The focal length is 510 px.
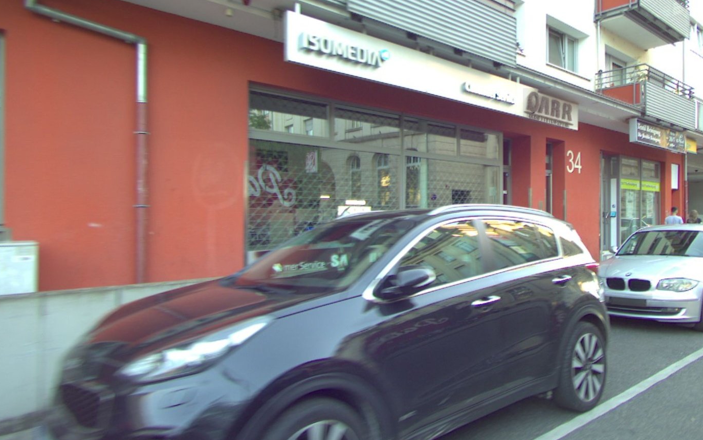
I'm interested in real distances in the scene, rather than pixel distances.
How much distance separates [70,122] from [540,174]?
9958 millimetres

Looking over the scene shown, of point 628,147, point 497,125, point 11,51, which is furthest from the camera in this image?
point 628,147

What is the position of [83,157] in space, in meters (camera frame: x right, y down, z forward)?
(-3.09, -0.70, 6.12)

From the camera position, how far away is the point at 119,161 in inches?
250

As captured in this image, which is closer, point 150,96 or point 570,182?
point 150,96

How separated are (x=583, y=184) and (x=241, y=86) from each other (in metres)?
10.1

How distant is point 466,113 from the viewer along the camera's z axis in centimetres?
1032

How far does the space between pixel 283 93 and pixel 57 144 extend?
312 centimetres

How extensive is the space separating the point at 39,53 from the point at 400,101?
215 inches

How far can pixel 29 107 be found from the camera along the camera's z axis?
5793 millimetres

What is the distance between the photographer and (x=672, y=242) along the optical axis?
9140 millimetres

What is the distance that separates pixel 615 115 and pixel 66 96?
498 inches

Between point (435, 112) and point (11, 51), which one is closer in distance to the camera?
point (11, 51)

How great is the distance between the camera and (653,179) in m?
16.9

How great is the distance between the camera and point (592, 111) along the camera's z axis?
1258 centimetres

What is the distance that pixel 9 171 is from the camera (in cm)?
570

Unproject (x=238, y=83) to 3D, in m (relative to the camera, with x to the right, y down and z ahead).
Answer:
(-1.58, -1.86, 7.25)

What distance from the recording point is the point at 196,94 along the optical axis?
6.89 m

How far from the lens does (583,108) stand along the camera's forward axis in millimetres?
12187

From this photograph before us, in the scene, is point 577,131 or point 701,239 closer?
point 701,239

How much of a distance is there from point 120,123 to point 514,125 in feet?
27.4

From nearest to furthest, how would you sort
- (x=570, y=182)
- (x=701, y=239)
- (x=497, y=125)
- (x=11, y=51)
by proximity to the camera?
(x=11, y=51) → (x=701, y=239) → (x=497, y=125) → (x=570, y=182)

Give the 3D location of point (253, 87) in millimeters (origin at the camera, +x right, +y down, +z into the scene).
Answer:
(-1433, -1868, 7550)
